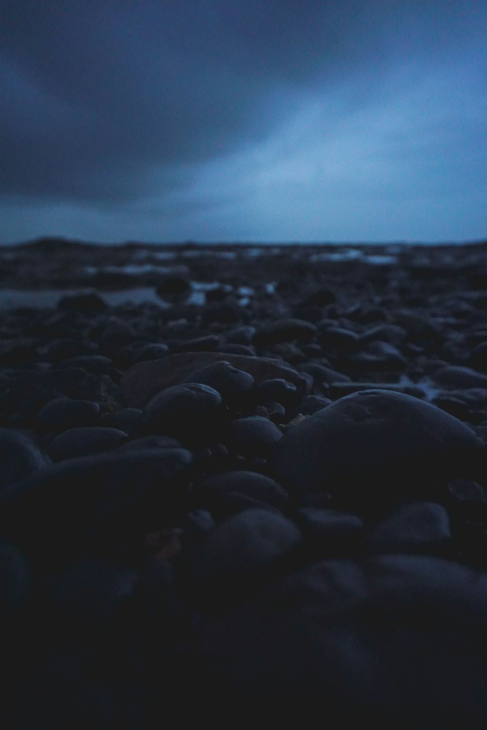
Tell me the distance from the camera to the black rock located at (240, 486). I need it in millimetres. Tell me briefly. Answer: Depth: 508mm.
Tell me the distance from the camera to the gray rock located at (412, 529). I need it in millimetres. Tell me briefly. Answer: Depth: 457mm.
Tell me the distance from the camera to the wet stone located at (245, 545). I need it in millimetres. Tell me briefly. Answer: Depth: 416mm.
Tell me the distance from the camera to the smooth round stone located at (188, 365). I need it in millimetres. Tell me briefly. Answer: Depth: 845mm.
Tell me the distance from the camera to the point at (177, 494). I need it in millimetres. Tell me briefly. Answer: Depth: 487mm.
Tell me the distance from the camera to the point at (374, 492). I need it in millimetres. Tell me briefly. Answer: Depth: 514mm.
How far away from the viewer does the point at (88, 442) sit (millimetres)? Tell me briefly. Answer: That's 608mm.
